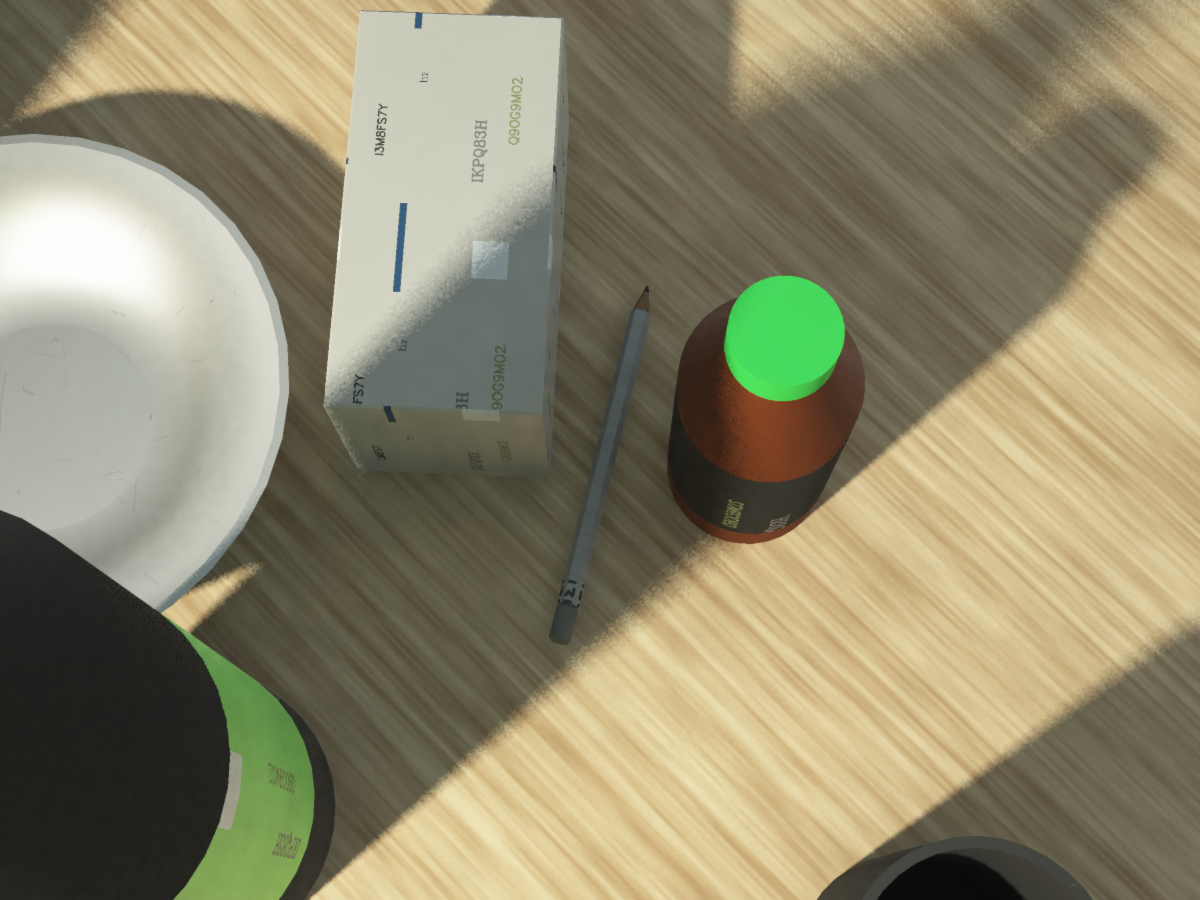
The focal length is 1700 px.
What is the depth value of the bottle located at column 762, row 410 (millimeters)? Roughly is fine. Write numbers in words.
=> Four hundred fifty-one millimetres.
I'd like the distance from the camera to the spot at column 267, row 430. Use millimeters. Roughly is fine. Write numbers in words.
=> Five hundred thirty-five millimetres.
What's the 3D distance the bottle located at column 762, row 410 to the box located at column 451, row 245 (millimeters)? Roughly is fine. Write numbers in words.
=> One hundred sixteen millimetres.
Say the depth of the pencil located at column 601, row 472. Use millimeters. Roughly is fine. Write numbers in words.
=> Five hundred fifty-seven millimetres.
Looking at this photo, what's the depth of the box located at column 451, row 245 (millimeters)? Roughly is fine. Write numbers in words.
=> Five hundred eight millimetres.
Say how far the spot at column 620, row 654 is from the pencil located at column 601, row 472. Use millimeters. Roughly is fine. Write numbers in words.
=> Sixty millimetres.
